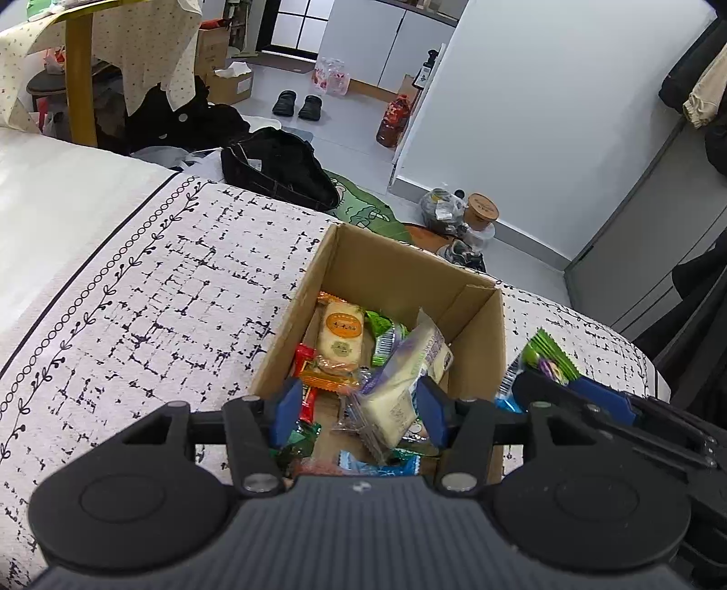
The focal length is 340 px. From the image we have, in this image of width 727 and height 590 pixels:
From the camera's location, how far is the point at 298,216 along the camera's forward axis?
398 millimetres

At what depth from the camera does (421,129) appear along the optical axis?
1143mm

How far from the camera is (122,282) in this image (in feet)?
0.925

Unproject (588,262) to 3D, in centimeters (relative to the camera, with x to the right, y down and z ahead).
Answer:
(100.8, -18.4, 124.6)

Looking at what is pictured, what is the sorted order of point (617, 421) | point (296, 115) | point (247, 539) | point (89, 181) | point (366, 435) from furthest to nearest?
point (296, 115), point (89, 181), point (366, 435), point (617, 421), point (247, 539)

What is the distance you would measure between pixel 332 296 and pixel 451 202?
3.209 ft

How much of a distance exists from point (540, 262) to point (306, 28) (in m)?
2.523

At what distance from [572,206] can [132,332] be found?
149.8 centimetres

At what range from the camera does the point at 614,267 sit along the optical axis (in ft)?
3.527

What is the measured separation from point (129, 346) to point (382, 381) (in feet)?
0.720

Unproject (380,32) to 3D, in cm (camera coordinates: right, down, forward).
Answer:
(13.4, -177.6, 168.9)

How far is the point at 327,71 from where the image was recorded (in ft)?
5.946

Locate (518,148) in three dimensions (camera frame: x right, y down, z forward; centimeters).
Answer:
(59.8, -58.9, 108.5)

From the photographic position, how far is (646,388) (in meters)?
0.369

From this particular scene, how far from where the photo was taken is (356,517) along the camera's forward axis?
0.167 feet

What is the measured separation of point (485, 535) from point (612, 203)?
61.19 inches

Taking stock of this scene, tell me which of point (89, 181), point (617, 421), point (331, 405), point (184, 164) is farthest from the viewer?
point (184, 164)

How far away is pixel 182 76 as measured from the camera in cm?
66.6

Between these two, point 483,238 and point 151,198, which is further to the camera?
point 483,238

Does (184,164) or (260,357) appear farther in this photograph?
(184,164)

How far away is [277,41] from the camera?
219.6cm

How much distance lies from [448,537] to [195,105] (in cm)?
140.6

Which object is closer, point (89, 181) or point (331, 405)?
point (331, 405)
